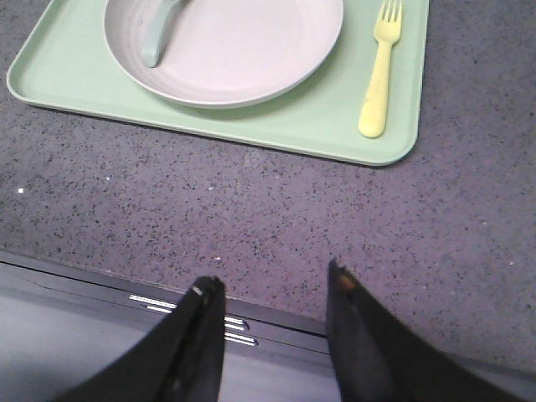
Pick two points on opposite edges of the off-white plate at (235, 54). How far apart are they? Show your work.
Physical span ≈ 19.3 cm
Opposite edges: (112, 54), (328, 54)
Span in the image = 328 − 112 = 216 px
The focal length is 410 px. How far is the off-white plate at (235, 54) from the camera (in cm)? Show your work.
Depth = focal length × physical span / span in the image = 410 × 19.3 / 216 = 36.6 cm
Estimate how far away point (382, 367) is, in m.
0.070
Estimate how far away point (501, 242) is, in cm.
31.4
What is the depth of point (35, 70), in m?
0.401
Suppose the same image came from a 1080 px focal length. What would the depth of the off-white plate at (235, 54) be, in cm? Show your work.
Depth = focal length × physical span / span in the image = 1080 × 19.3 / 216 = 96.5 cm
